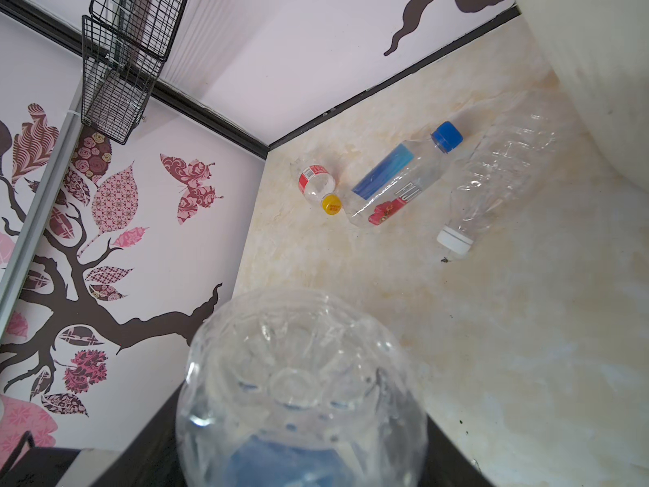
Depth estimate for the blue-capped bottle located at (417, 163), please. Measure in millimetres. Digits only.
383
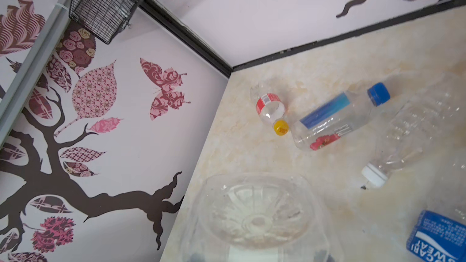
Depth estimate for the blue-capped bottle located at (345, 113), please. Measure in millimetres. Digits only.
364
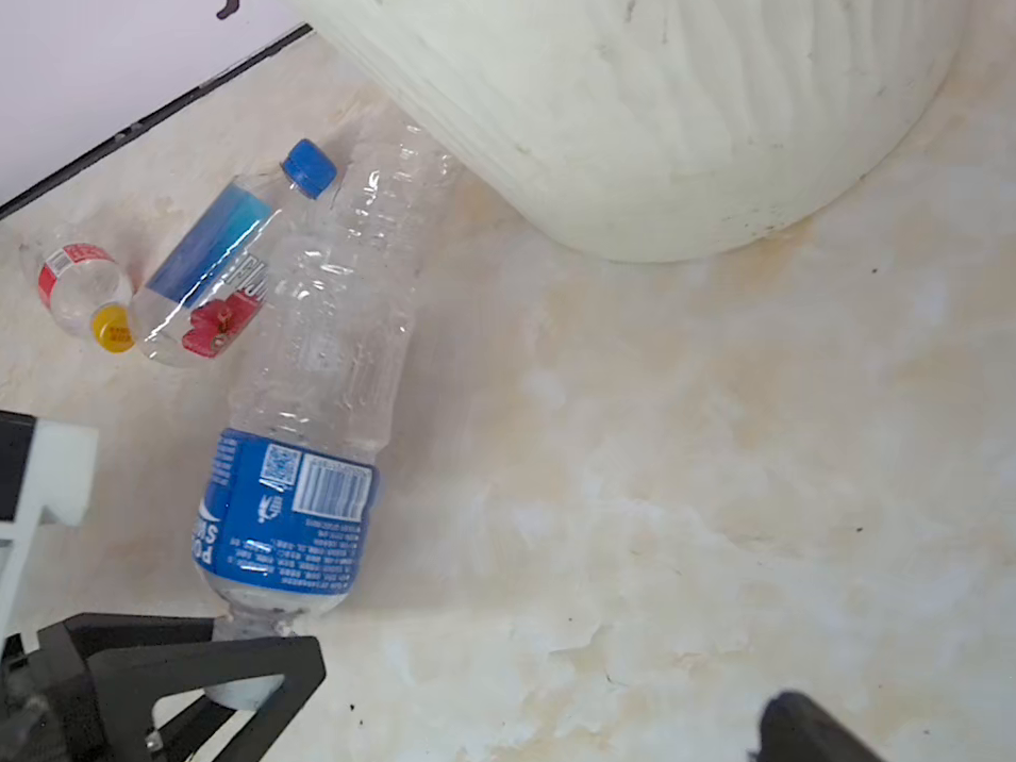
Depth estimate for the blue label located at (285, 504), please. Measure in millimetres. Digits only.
247
